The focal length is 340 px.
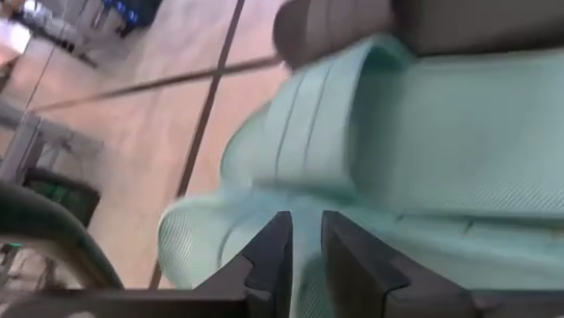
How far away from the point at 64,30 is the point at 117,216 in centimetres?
195.8

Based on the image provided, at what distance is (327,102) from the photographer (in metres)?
0.172

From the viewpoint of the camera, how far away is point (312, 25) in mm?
237

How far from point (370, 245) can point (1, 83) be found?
6.568 meters

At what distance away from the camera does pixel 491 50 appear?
0.582 ft

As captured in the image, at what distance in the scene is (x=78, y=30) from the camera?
292.2 centimetres

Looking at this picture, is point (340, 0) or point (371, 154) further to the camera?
point (340, 0)

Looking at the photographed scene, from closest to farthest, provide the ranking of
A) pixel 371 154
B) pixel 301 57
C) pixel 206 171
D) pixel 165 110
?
pixel 371 154 → pixel 301 57 → pixel 206 171 → pixel 165 110

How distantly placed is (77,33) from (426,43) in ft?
11.534

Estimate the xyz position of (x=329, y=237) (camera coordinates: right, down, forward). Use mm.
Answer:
(13, 21, 91)

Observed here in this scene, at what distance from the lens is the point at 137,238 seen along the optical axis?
2008mm

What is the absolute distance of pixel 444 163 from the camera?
0.161 metres

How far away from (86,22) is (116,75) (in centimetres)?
50.0

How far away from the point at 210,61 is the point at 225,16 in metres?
0.378

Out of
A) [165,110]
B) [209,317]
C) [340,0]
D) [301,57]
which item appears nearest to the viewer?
[209,317]

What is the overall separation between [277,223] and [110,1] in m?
3.386

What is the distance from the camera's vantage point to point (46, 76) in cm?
424.7

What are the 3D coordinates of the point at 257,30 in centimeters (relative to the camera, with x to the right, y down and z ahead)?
(-15.6, -79.7, 210.8)

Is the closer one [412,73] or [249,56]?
[412,73]

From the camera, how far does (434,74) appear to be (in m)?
0.186

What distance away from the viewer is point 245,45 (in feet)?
6.942

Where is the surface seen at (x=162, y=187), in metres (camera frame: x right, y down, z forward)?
(-0.735, 0.176, 2.053)

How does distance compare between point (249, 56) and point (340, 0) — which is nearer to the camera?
point (340, 0)
